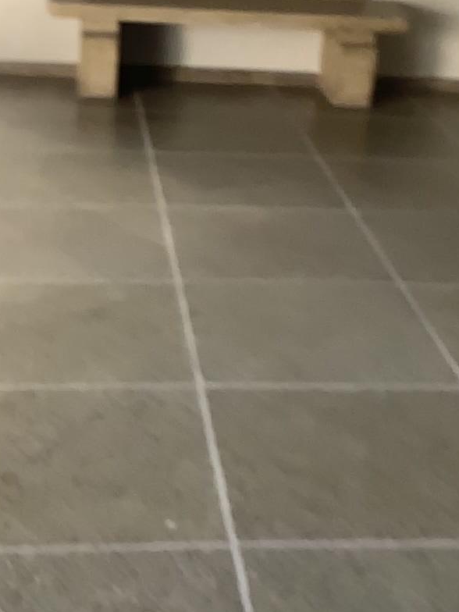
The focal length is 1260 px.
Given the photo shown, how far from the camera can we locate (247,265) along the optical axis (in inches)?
155

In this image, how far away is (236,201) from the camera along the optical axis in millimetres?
4510

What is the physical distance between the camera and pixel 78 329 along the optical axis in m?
3.42

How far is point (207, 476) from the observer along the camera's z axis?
2.78 m

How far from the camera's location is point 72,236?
407cm

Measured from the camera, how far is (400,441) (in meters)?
2.99

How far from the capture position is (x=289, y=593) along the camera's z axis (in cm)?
242

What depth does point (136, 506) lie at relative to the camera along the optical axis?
266 cm
